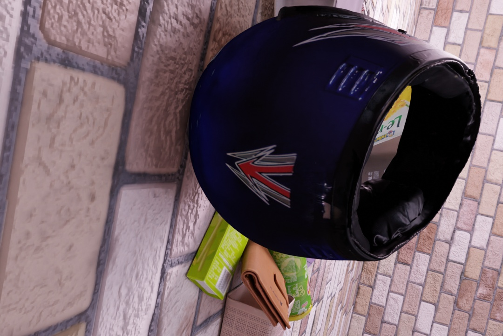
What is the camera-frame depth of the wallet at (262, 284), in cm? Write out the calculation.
Edges: (245, 247), (290, 327)
Actual size parallel to the image plane: about 13.3 cm
Size in the image = sqrt((290 - 245)^2 + (327 - 247)^2) = 92 px
Focal length: about 430 px
Depth = focal length * actual size / size in the image = 430 * 13.3 / 92 = 62.2 cm
